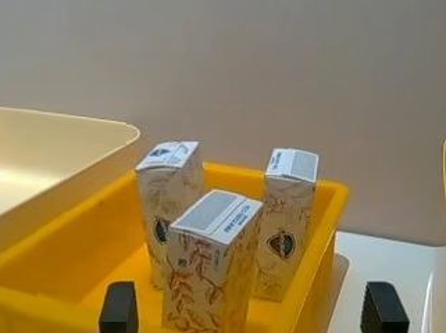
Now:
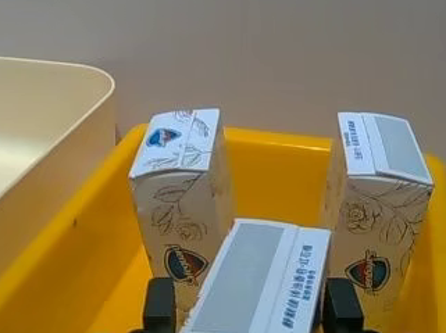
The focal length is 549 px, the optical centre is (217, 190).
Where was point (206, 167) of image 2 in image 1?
[181, 165]
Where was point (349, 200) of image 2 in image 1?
[266, 192]
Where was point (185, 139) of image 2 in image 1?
[172, 153]
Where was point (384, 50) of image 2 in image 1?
[324, 119]
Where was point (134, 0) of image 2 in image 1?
[158, 79]
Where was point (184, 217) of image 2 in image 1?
[166, 197]
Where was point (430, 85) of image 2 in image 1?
[356, 144]
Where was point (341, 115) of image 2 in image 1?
[275, 150]
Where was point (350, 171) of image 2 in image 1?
[266, 173]
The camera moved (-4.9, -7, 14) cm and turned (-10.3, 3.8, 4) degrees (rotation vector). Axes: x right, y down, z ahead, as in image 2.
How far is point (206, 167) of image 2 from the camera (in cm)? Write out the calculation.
In image 1: (181, 165)
Lens distortion: small
Without the rotation = (181, 165) rotated by (10.3, -3.8, -4) degrees = (138, 68)
Disparity in y = 68 - 167 = -99 px
Pixels from centre = 68 - 190 = -122 px
Depth = (focal length * move down - pixels from centre * move ahead) / disparity = (549 * (-7) - (-122) * 14) / (-99) = (-3843 - (-1708)) / (-99) = -2135 / (-99) = 21.6 cm
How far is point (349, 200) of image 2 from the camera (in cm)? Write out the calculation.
In image 1: (266, 192)
Lens distortion: small
Without the rotation = (266, 192) rotated by (10.3, -3.8, -4) degrees = (226, 90)
Disparity in x = 226 - 349 = -123 px
Pixels from centre = 226 - 217 = 9 px
Depth = (focal length * move right - pixels from centre * move ahead) / disparity = (549 * (-4.9) - 9 * 14) / (-123) = (-2690.1 - 126) / (-123) = -2816.1 / (-123) = 22.9 cm
